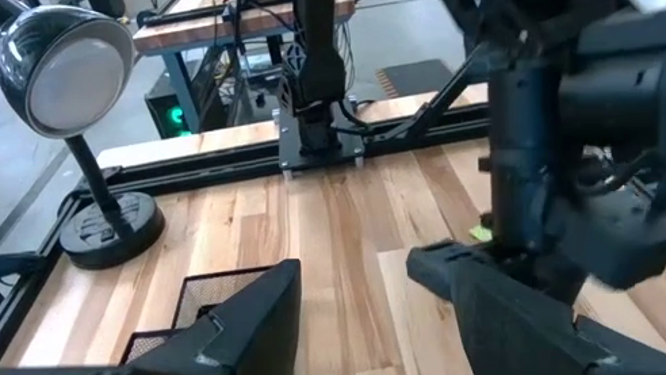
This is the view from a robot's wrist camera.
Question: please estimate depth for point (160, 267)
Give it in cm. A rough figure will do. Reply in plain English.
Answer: Point (160, 267) has a depth from the camera of 55 centimetres.

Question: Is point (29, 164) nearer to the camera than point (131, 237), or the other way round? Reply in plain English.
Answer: Of point (131, 237) and point (29, 164), the one in front from the camera's view is point (131, 237).

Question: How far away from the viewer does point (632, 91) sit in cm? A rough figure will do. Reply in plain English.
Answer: The estimated depth of point (632, 91) from the camera is 21 centimetres.

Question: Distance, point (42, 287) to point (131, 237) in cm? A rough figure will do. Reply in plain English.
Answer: Measured in 3D, the distance from point (42, 287) to point (131, 237) is 12 centimetres.

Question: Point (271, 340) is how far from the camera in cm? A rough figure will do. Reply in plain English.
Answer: Measured from the camera, point (271, 340) is 7 centimetres away.

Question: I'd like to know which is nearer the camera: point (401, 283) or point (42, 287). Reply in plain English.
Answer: When point (401, 283) and point (42, 287) are compared by distance to the camera, the closer is point (401, 283).

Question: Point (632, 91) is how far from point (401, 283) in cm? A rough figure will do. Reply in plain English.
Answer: The Euclidean distance from point (401, 283) to point (632, 91) measures 31 centimetres.

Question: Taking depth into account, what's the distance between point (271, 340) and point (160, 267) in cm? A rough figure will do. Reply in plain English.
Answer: Taking depth into account, point (271, 340) and point (160, 267) are 52 centimetres apart.

